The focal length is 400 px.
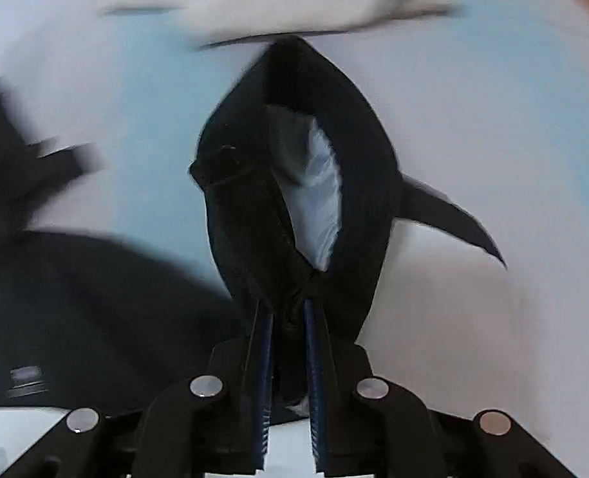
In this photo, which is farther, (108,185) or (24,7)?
(24,7)

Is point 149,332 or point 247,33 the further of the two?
point 247,33

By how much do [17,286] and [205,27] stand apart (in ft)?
1.230

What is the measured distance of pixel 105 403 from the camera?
0.897 feet

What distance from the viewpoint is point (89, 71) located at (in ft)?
1.536

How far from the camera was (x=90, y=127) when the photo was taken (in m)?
0.431

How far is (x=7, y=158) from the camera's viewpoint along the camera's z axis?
0.421m

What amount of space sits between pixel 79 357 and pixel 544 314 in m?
0.379

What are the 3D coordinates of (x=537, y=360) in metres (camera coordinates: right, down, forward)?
(0.175, 0.091, 0.239)

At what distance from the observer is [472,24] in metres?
0.389

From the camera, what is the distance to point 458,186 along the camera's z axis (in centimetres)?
31.5

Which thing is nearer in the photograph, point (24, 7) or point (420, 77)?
point (420, 77)

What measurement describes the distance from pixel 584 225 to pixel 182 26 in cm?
51.9

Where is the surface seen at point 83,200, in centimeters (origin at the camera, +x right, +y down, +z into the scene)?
(-23.0, -3.9, 38.7)

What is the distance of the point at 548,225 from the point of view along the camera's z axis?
280 millimetres

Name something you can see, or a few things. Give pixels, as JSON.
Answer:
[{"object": "black sleeve cuff", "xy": [365, 155]}]

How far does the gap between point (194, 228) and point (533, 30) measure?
455 millimetres

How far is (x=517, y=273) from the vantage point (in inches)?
10.59
